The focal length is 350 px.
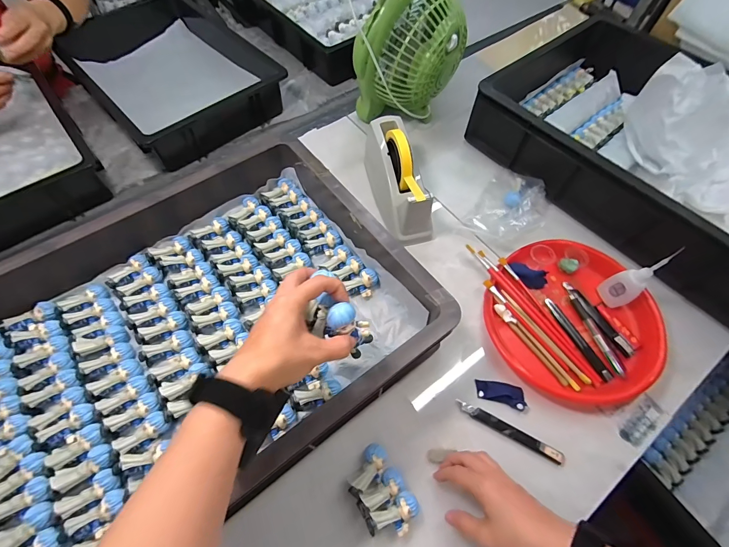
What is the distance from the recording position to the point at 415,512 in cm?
39.3

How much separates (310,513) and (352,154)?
1.972 feet

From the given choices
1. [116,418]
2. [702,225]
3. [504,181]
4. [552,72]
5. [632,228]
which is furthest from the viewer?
[552,72]

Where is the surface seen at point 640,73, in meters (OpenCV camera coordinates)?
(0.574, -0.416, 0.721)

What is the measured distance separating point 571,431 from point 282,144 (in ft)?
1.901

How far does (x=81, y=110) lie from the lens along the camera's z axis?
751 millimetres

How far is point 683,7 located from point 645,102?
29.9cm

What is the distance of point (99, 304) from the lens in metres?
0.480

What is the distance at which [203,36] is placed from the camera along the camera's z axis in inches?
33.13

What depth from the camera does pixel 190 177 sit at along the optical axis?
0.518 m

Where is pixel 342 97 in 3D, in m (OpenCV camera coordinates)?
(-0.049, -0.402, 0.794)

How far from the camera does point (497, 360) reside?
0.505m

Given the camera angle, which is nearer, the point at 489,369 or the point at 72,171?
the point at 489,369

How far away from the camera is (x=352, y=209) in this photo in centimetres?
48.5

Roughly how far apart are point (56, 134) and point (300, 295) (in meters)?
0.718

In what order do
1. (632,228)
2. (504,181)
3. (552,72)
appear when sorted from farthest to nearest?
1. (552,72)
2. (504,181)
3. (632,228)

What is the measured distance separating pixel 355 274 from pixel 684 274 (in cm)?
50.8

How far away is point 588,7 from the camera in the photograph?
0.974m

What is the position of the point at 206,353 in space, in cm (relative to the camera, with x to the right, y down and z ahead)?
(-20.4, 10.4, 44.7)

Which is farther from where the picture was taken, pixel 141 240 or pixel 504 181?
pixel 504 181

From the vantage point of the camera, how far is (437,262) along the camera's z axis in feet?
1.911

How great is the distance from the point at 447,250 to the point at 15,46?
0.795 m
